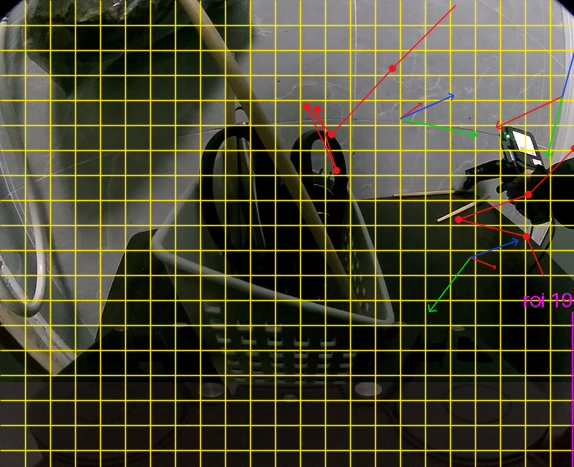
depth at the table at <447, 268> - 304 mm
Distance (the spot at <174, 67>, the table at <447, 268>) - 437 mm
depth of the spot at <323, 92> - 331 mm
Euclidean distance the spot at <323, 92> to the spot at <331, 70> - 36 mm
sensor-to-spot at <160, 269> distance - 317 mm
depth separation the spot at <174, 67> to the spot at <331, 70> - 49 mm
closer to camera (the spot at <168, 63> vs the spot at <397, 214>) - the spot at <168, 63>
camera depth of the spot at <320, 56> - 298 mm
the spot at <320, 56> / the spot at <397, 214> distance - 268 mm
